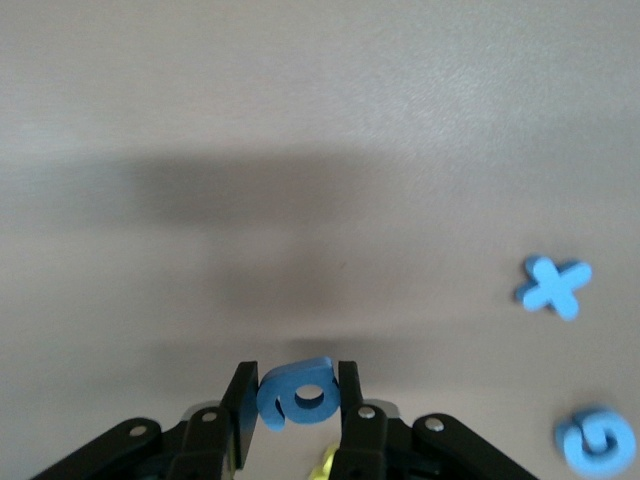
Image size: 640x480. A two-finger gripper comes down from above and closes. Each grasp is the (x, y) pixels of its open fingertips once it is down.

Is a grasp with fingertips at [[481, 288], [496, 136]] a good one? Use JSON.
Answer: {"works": false, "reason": "misses"}

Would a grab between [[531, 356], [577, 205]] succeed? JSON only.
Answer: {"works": true}

